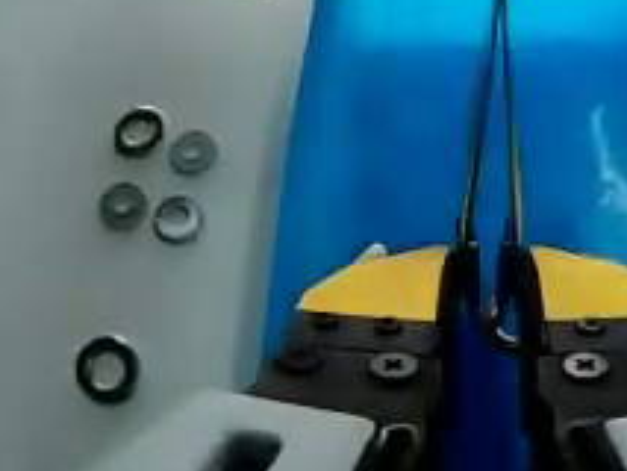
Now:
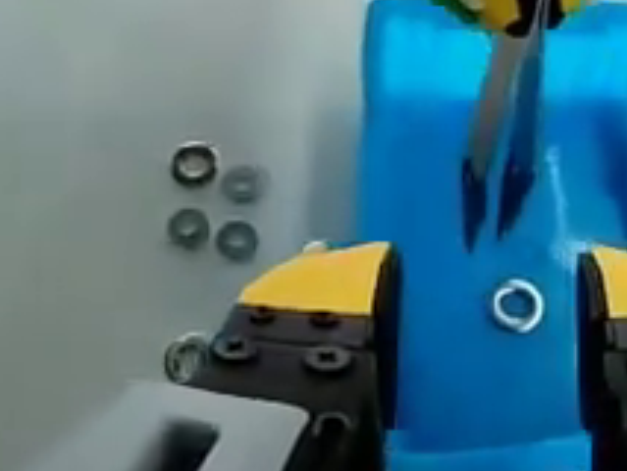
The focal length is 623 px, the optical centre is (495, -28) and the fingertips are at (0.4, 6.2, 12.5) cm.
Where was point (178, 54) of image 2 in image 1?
[137, 16]
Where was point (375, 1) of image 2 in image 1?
out of view
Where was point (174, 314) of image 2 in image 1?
[103, 302]
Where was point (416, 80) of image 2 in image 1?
[402, 22]
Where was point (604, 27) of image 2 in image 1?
out of view
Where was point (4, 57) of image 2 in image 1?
out of view
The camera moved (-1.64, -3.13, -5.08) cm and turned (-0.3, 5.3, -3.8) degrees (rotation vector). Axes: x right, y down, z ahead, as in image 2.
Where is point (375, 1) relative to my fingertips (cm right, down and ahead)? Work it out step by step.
Match in image 1: out of view, so can't triangulate
Depth by eye ≈ 22.5 cm
Right of the camera = (x - centre x) × depth / focal length = (375 - 495) × 22.5 / 623 = -4.3 cm
Down from the camera = (y - centre y) × depth / focal length = (1 - (-28)) × 22.5 / 623 = 1.0 cm
Offset = (right, down, depth) - fingertips = (-4.3, 1.0, 22.5) - (0.4, 6.2, 12.5) = (-4.7, -5.2, 10.0) cm
Between the fingers? no
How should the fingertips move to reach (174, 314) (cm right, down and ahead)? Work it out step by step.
Match in image 1: (103, 302)
Lens distortion: too large to triangulate
Depth by eye ≈ 16.4 cm
Right of the camera ≈ -10.7 cm
Down from the camera ≈ 11.4 cm
Offset = (right, down, depth) - fingertips = (-10.7, 11.4, 16.4) - (0.4, 6.2, 12.5) = (-11.1, 5.2, 3.9) cm
Between the fingers? no
